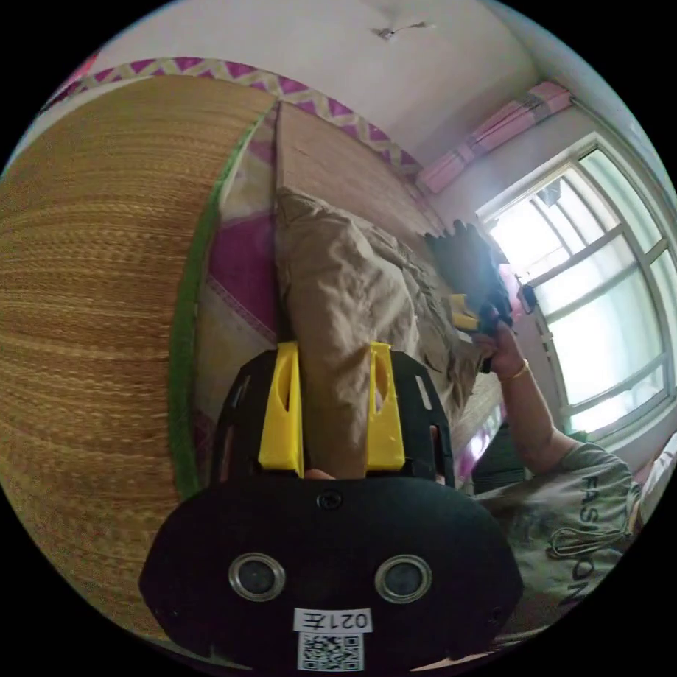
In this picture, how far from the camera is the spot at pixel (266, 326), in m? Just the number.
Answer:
0.202
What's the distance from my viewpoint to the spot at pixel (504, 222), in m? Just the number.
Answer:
1.289
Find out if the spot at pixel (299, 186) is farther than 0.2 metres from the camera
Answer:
Yes.
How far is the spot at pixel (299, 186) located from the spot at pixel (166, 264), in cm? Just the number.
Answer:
33.3
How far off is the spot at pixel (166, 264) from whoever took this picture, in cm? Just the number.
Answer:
15.2
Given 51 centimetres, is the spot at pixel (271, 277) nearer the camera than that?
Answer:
Yes.
